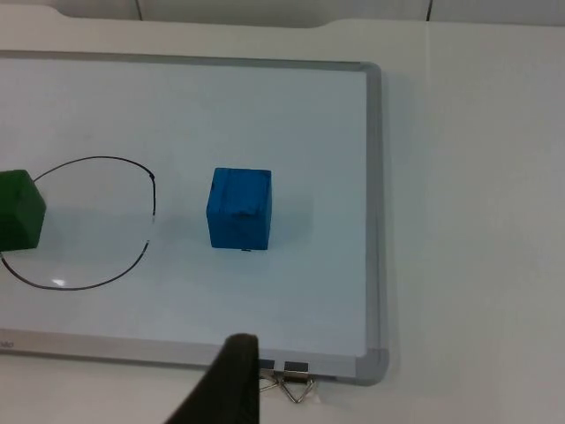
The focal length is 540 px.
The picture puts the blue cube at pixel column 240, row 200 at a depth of 0.429m.
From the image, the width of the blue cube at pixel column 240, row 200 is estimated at 0.051m.
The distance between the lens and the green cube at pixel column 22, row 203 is 0.441m.
